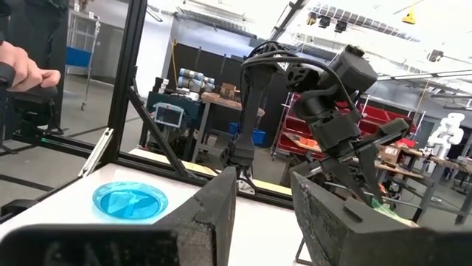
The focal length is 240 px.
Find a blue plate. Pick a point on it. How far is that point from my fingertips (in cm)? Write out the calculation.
Where the fingertips would meet: at (260, 175), depth ≈ 10.9 cm
Blue plate: at (130, 200), depth ≈ 52.5 cm
Forward = object depth - fingertip depth = 52.5 - 10.9 = 41.6 cm
Right of the fingertips ≈ -24.7 cm
Down from the fingertips ≈ 12.8 cm
Distance = √(forward² + right² + down²) = √(41.6² + (-24.7)² + 12.8²) = 50.0 cm
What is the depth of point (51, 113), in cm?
68.6
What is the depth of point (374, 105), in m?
4.519
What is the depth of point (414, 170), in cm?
333.5
